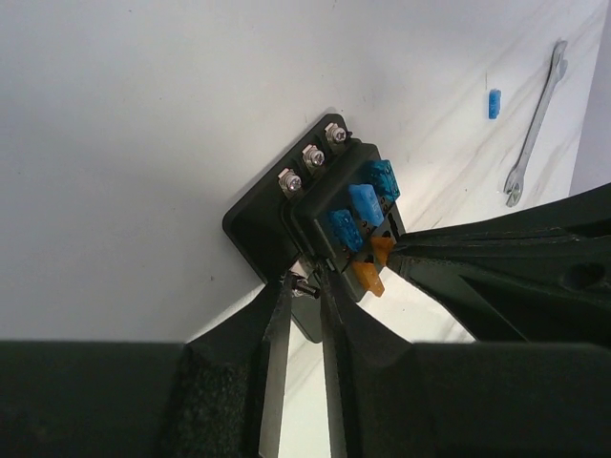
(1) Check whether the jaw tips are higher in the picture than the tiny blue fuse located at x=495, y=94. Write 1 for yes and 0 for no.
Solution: 0
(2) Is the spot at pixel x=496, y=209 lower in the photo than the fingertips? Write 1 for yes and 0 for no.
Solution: 0
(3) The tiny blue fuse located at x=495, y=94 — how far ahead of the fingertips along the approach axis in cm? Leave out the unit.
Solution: 15.7
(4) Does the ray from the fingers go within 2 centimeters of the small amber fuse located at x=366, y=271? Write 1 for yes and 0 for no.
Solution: 0
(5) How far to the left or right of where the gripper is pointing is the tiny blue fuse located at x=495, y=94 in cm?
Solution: right 13.9
